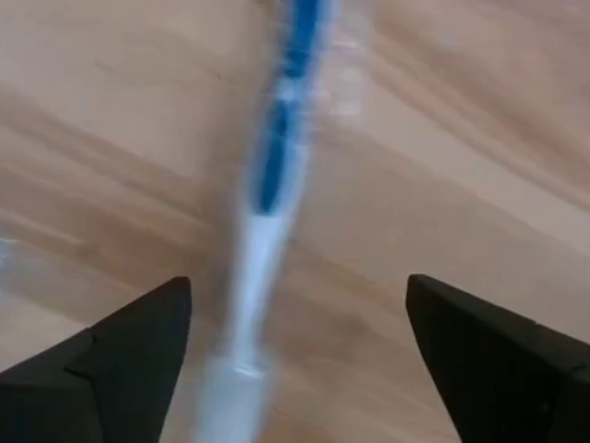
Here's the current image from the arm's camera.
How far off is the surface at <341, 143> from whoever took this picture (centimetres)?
11.7
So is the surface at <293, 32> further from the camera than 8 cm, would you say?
yes
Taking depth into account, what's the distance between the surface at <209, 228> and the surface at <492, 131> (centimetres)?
8.9
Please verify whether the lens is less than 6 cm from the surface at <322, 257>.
no
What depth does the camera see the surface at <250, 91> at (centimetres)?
11.1
